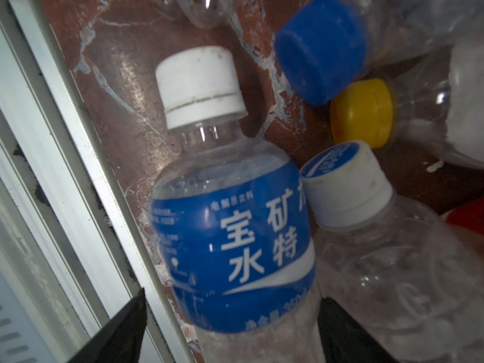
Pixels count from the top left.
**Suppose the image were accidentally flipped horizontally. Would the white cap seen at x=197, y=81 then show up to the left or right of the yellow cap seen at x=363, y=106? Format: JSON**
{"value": "right"}

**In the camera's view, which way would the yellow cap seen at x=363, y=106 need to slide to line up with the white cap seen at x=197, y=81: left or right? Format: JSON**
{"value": "left"}

